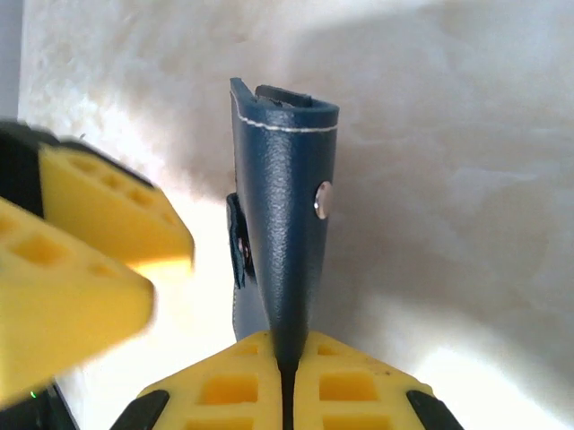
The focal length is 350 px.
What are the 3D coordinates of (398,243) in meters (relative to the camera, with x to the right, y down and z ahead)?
(0.038, 0.008, 0.120)

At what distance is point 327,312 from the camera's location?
14.0 cm

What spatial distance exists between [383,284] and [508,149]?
57 millimetres

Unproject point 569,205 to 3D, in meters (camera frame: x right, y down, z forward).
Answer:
(0.072, -0.003, 0.089)

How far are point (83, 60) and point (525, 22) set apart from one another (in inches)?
13.86

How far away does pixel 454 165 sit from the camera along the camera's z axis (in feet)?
0.353

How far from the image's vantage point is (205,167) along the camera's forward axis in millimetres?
195

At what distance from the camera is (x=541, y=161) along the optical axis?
3.65 inches

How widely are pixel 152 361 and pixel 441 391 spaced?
19.6 cm

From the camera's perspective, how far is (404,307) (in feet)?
0.391

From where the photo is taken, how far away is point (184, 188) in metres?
0.210

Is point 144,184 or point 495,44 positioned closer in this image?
point 495,44

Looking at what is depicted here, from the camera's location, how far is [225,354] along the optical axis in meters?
0.078

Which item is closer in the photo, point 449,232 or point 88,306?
point 88,306

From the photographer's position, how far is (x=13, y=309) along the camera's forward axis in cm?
7.2

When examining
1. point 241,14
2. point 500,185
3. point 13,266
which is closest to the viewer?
point 13,266

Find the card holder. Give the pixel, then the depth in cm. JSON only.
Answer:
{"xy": [282, 224], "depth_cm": 6.3}

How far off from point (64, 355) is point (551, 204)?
128 millimetres
